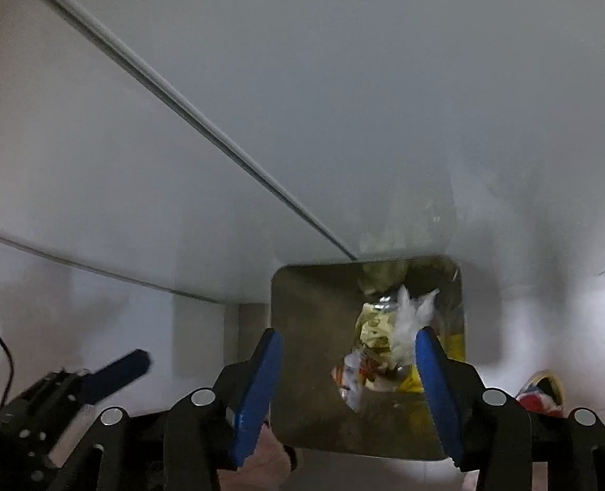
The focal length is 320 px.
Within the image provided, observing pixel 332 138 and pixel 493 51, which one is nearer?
pixel 493 51

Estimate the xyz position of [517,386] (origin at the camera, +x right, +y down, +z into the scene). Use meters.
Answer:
(0.388, 0.262, 0.458)

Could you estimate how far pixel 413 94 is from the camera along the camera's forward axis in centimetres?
9.9

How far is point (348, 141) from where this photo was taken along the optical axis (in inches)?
5.20

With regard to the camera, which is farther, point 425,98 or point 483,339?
point 483,339

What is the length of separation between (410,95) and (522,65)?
0.04 meters

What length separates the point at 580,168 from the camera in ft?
0.40

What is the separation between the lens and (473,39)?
7.1 cm

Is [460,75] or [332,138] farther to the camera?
[332,138]

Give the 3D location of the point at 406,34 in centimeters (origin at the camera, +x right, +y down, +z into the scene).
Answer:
(2.7, -6.1, 7.5)

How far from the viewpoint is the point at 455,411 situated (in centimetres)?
6.6

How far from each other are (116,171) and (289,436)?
0.30 meters

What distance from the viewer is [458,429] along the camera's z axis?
61mm

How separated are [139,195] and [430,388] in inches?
7.56

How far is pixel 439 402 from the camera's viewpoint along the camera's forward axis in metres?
0.08

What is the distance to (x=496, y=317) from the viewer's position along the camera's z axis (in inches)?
20.20

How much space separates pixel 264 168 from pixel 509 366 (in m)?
0.57
